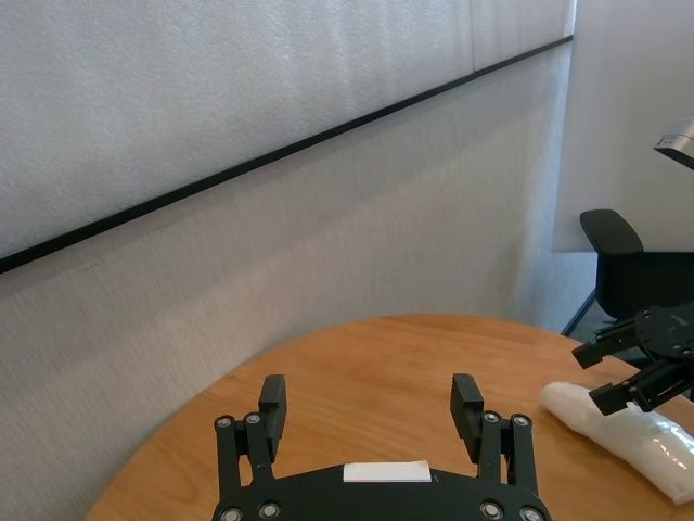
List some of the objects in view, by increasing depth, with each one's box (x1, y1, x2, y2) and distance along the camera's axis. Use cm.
1. white plastic-wrapped roll: [540, 382, 694, 505]; 32.1 cm
2. black office chair: [580, 209, 694, 320]; 99.7 cm

